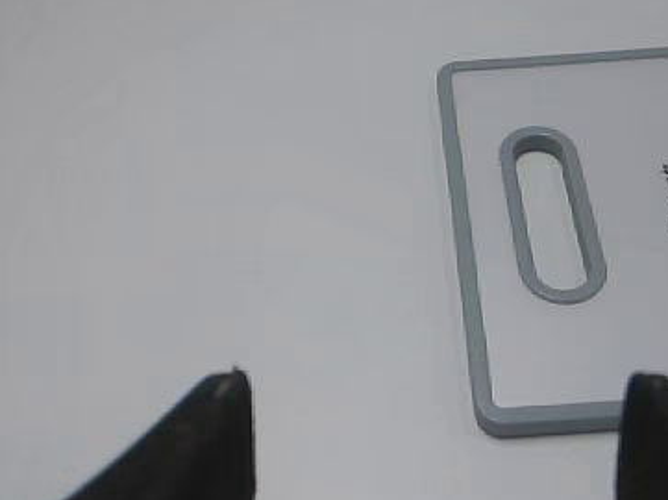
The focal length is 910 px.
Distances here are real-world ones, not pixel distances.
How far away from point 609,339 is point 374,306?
0.11m

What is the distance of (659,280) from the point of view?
1.312ft

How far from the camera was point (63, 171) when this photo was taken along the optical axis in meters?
0.50

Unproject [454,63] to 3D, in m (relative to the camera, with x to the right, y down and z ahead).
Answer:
(0.068, -0.106, 0.507)

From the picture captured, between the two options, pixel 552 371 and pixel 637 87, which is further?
pixel 637 87

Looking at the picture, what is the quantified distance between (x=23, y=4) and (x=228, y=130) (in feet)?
0.64

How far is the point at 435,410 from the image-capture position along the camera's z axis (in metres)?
0.38

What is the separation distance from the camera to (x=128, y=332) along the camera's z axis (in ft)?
1.39

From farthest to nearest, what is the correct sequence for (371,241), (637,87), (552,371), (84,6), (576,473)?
(84,6)
(637,87)
(371,241)
(552,371)
(576,473)

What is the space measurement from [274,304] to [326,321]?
27 millimetres

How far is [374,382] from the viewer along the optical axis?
0.39 m

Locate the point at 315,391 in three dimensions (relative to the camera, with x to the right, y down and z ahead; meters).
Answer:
(-0.008, 0.060, 0.394)

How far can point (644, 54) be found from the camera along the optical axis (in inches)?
19.48

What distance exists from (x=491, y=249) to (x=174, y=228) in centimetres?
15.8

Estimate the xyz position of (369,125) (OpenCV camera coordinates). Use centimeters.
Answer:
(1.9, -6.8, 49.2)

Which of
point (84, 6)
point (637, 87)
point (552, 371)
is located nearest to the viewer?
point (552, 371)

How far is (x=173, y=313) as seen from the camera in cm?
42.8

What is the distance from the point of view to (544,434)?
14.46 inches

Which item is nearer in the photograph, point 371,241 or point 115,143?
point 371,241

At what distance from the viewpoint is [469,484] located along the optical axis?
1.177ft

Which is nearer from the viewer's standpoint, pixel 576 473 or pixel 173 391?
pixel 576 473

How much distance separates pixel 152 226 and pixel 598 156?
22.8cm

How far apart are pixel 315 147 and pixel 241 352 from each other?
129mm
